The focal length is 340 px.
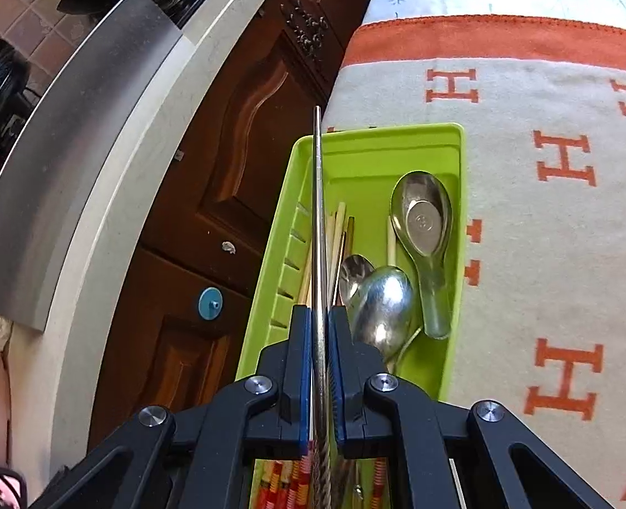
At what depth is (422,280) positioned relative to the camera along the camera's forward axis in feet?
0.66

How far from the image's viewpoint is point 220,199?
0.37m

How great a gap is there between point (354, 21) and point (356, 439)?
770mm

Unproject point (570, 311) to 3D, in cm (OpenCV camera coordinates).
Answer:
(15.3, 3.6, 15.9)

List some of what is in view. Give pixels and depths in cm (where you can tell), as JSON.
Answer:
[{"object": "lime-green tray", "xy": [357, 147], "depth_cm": 22.7}, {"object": "metal chopstick", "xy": [316, 197]}]

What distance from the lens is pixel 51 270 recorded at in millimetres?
232

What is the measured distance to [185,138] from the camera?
0.30m

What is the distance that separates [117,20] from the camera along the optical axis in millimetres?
241

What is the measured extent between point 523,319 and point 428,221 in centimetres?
8.7

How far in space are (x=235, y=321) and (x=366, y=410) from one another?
35.0 centimetres

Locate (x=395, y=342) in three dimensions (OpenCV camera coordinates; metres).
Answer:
(0.046, 0.050, 0.183)

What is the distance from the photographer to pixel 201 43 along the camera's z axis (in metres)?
0.28

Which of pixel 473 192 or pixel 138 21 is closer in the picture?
pixel 473 192

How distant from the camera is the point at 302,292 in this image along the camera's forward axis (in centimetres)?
23.4

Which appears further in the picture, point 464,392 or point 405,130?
point 405,130

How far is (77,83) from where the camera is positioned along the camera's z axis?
22.6 cm

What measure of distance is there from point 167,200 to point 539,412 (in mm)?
341

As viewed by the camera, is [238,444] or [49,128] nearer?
[238,444]
